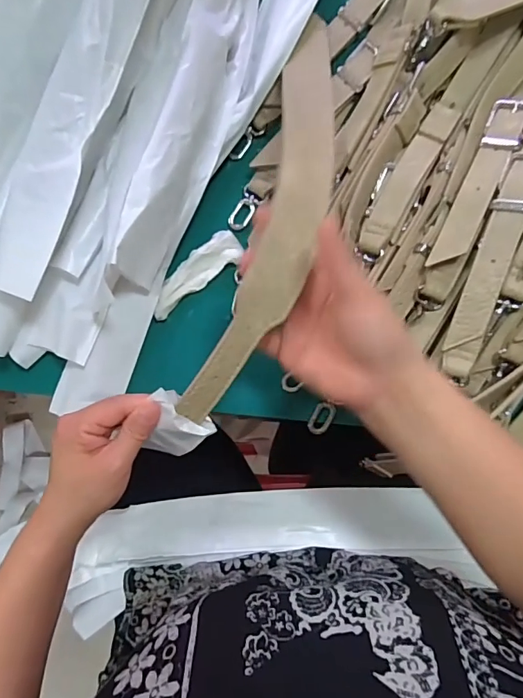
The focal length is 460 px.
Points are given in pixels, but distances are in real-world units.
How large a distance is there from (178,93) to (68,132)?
0.092m

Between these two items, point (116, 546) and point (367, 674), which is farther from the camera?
point (116, 546)

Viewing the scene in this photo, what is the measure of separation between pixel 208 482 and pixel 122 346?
0.872 ft

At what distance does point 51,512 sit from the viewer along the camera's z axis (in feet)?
0.995

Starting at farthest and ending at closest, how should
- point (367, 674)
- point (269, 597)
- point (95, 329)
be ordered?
point (95, 329) → point (269, 597) → point (367, 674)

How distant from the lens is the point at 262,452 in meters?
0.959

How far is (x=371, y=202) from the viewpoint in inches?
16.64

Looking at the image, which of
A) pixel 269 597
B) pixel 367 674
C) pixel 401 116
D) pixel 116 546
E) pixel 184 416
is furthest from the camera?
pixel 116 546

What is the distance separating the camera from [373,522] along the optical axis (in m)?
0.556

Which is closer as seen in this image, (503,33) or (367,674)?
(367,674)

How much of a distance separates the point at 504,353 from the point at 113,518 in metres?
0.405

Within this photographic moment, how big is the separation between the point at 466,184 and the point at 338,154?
10.6cm

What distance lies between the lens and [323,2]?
44.5 cm

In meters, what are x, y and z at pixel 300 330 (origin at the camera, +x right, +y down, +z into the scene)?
(0.026, -0.012, 0.325)

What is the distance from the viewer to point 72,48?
0.342 meters

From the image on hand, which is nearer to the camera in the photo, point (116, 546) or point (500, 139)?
point (500, 139)

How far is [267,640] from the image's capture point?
0.229 meters

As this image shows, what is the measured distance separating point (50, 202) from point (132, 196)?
6.0 cm

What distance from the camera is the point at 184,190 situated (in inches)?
15.06

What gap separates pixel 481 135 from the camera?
1.343 feet

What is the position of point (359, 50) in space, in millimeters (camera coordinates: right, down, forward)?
(88, -276, 458)

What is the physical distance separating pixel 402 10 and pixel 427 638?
0.511 meters

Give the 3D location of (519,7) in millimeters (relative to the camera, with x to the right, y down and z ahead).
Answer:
(216, -288, 434)
